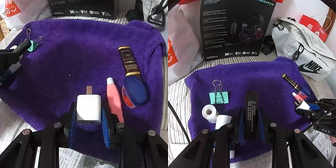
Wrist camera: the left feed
In this image, is the white charger plug @ 89,109 narrower than 2 in?
[A] No
[B] Yes
Answer:
B
What depth would a depth sensor at the camera report for the blue-capped jar @ 135,93?
[A] 4 in
[B] 9 in
Answer:
A
how far is the brown tube @ 129,61 from the blue-capped jar @ 135,93 in real life
[A] 7 in
[B] 11 in
[C] 3 in
[D] 4 in
Answer:
C
